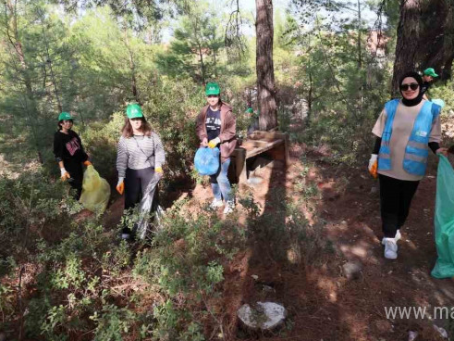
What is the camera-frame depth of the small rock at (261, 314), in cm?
202.5
